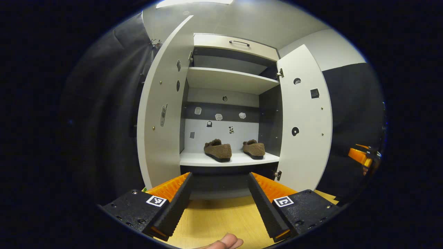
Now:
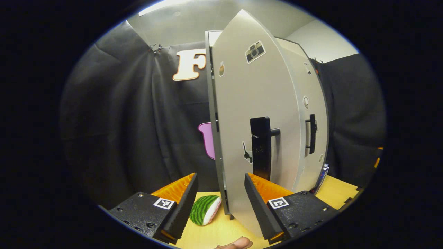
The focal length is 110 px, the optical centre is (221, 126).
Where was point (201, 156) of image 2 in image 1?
hidden
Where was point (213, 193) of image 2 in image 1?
hidden
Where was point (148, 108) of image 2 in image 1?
[133, 91]
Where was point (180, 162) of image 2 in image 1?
hidden
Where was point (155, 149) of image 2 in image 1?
[129, 127]
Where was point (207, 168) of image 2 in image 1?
hidden
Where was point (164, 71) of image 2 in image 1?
hidden
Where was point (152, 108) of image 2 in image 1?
[137, 92]
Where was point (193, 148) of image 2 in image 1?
hidden
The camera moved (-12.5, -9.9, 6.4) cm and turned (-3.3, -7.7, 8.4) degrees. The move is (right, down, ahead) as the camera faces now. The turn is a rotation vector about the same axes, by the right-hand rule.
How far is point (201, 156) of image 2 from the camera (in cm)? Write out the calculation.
In image 1: hidden, so can't triangulate
Depth by eye ≈ 69.0 cm
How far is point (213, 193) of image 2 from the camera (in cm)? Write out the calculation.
In image 1: hidden, so can't triangulate
Depth by eye ≈ 69.8 cm
